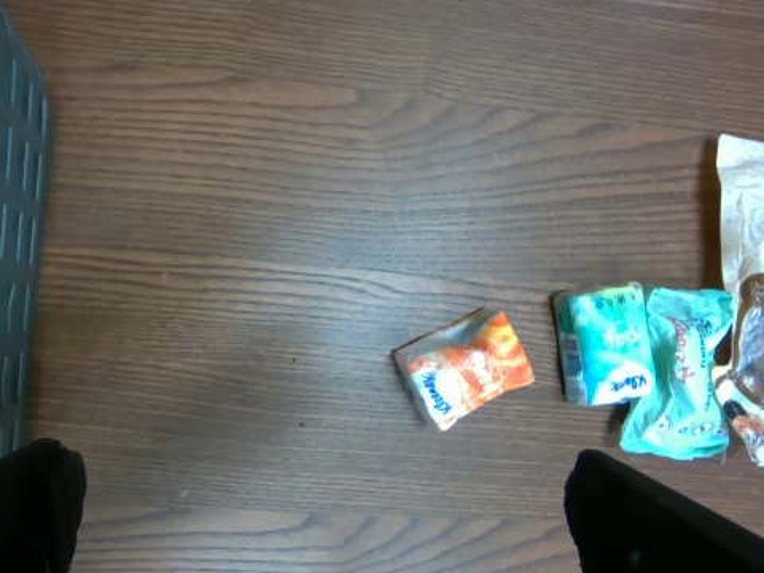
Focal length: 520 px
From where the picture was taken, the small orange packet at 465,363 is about 316 mm away.
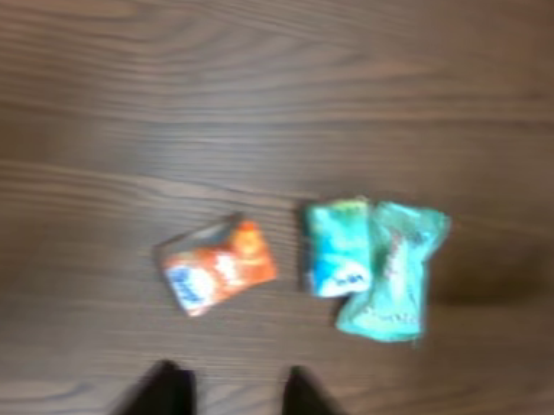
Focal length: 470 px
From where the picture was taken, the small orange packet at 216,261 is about 337 mm away.
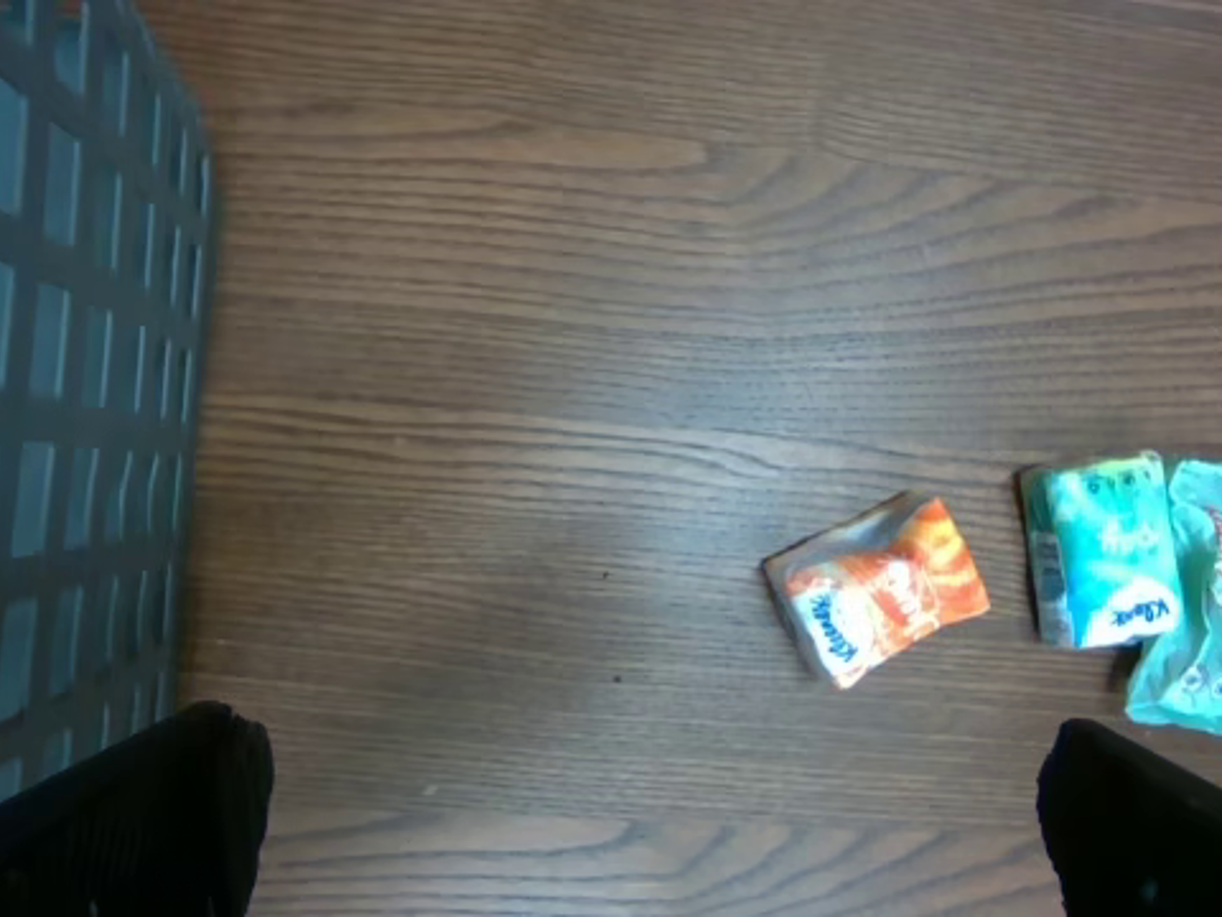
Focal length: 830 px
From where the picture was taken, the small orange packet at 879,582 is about 316 mm away.
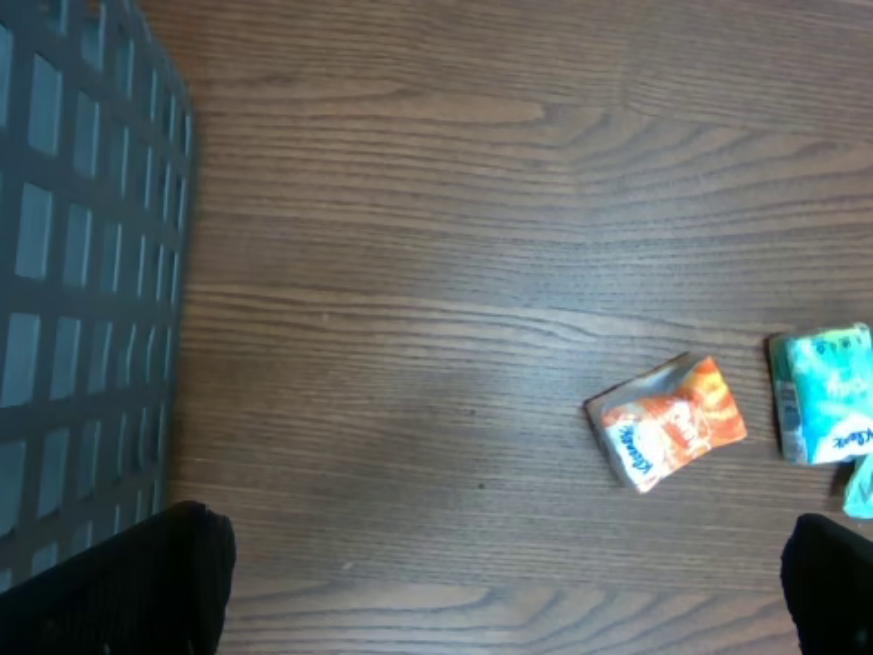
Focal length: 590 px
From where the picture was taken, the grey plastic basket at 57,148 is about 174 mm away.
